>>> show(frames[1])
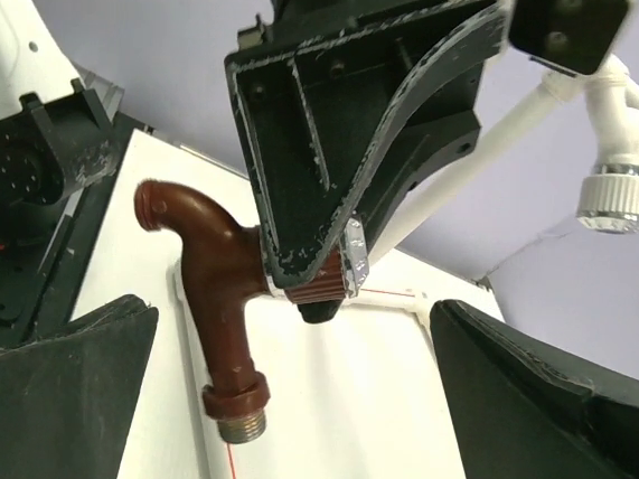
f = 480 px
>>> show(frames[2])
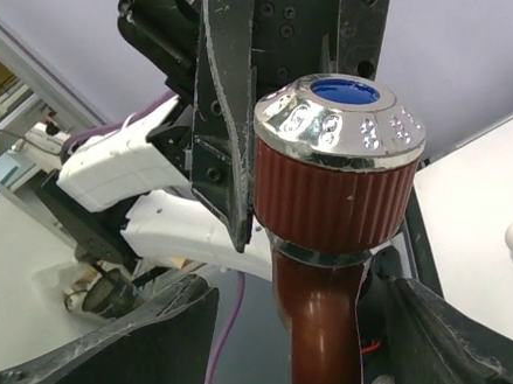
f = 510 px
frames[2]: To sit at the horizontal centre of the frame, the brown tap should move left.
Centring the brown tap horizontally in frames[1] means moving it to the right.
